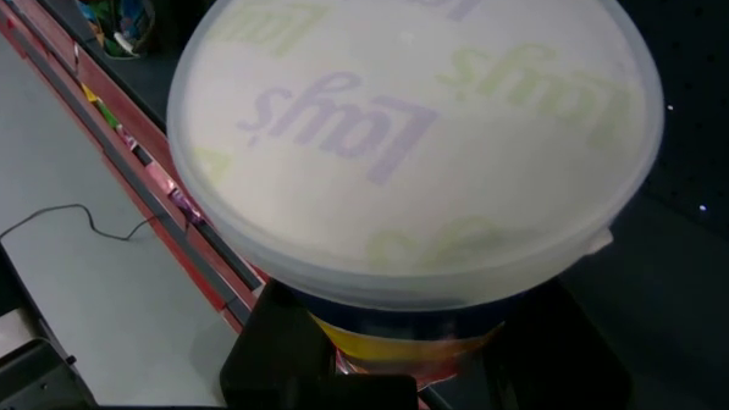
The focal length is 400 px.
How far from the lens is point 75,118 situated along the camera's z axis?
161.8 cm

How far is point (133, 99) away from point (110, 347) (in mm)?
1031

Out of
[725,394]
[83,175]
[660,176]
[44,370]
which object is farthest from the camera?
[83,175]

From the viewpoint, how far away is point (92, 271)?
1.32m

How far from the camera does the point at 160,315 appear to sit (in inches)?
48.33

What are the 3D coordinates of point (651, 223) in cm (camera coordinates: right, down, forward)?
(25.3, 1.7, 35.0)

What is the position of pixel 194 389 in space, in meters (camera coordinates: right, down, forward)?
(-0.467, 0.510, 1.109)

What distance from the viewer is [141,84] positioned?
1.543ft

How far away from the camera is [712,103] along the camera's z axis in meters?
0.30

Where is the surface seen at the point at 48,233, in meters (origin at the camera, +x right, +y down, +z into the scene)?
(-1.103, 0.100, 1.404)

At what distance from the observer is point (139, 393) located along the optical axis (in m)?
1.12

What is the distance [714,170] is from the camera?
32.6 cm

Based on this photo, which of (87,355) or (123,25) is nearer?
(123,25)

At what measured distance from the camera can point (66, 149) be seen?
1589 mm

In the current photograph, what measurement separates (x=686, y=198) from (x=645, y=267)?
8.8 cm

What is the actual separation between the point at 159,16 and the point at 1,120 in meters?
1.73

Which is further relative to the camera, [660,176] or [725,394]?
[660,176]

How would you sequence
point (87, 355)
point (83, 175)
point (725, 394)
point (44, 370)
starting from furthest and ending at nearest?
point (83, 175) > point (87, 355) > point (44, 370) > point (725, 394)

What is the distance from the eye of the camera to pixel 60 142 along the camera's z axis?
1612 millimetres

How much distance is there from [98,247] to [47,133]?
64.5 centimetres

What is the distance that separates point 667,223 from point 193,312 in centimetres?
121.1

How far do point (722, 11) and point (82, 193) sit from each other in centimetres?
176.7

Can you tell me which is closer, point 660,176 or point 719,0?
point 719,0
